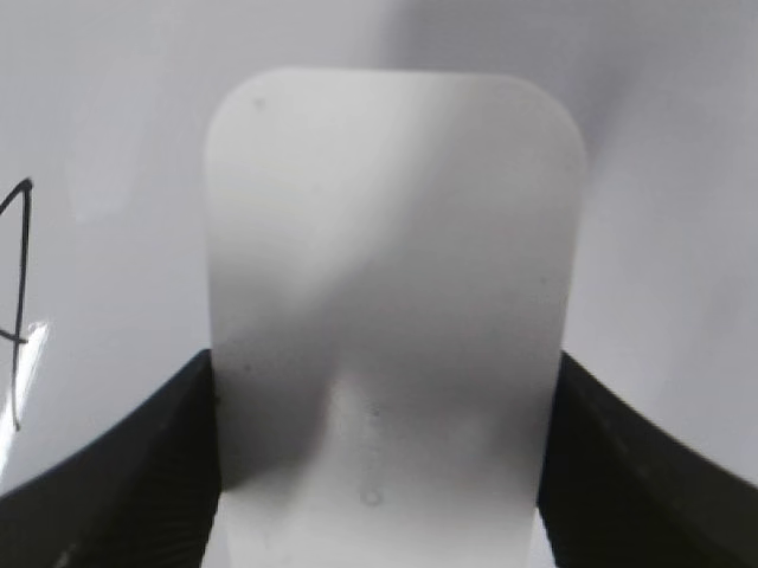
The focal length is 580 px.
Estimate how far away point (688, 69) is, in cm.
21.1
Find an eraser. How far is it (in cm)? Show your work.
Location: (391, 272)
Opposite edges: (211, 318), (564, 318)
Span in pixels = 564 − 211 = 353 px
Physical span ≈ 6.2 cm
Distance from the camera = focal length × physical span ÷ span in pixels = 580 × 6.2 ÷ 353 = 10.2 cm
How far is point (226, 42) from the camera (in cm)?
22.9
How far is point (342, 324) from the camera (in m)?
0.102
